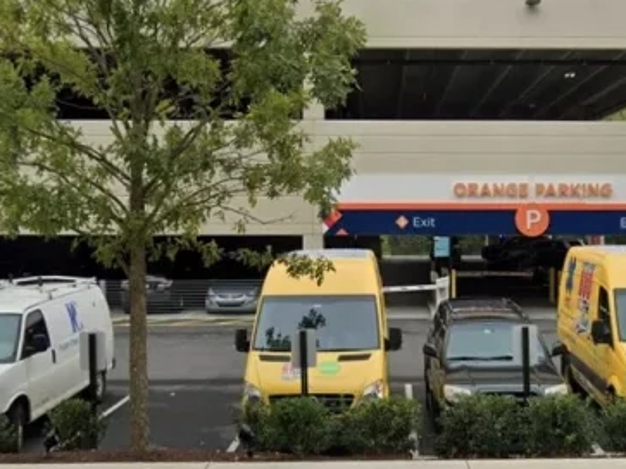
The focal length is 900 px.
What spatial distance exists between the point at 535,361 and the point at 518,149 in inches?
616

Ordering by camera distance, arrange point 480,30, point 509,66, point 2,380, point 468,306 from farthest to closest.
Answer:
point 509,66 → point 480,30 → point 468,306 → point 2,380

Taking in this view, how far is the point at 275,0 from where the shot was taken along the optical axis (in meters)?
8.41

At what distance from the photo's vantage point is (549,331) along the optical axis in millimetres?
21682

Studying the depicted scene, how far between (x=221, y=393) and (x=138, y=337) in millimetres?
5945

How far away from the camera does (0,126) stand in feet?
27.2

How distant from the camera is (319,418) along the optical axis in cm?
841

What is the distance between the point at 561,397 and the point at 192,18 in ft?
16.4

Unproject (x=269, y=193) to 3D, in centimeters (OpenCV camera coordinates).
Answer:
(-41, -42, 942)

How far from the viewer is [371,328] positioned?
1057 centimetres

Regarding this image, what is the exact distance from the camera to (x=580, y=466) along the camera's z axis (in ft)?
24.4

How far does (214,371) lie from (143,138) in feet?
30.6

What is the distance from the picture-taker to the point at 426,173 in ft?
85.4

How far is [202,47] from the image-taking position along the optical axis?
29.9ft

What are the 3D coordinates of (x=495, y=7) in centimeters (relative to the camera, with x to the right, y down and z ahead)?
(527, -651, 2530)

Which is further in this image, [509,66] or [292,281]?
[509,66]

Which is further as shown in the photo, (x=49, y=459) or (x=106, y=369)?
(x=106, y=369)

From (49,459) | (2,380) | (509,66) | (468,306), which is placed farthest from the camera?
(509,66)

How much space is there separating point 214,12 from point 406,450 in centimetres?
459

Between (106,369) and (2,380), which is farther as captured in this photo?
(106,369)

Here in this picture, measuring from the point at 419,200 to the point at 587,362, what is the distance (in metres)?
14.5

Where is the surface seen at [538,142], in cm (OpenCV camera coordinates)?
(666, -272, 2576)

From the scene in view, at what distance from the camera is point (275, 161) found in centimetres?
921
